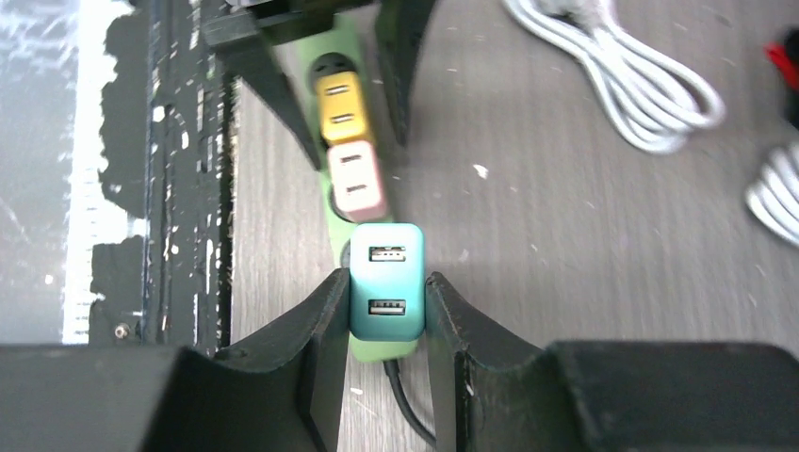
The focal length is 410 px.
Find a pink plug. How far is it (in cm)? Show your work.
Pixel: (359, 193)
Edge pixels: (333, 187), (380, 177)
Span in pixels = sqrt((380 - 333)^2 + (187 - 177)^2) = 48 px
Physical span ≈ 2.7 cm
Distance = focal length * physical span / span in pixels = 410 * 2.7 / 48 = 23.1 cm
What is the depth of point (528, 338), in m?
0.285
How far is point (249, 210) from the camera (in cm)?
31.5
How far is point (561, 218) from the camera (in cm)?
29.2
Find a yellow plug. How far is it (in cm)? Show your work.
Pixel: (339, 94)
Edge pixels: (334, 73), (348, 141)
Span in pixels = sqrt((348 - 334)^2 + (141 - 73)^2) = 69 px
Physical span ≈ 4.2 cm
Distance = focal length * physical span / span in pixels = 410 * 4.2 / 69 = 25.0 cm
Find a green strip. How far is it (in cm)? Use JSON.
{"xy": [339, 41], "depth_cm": 29.3}
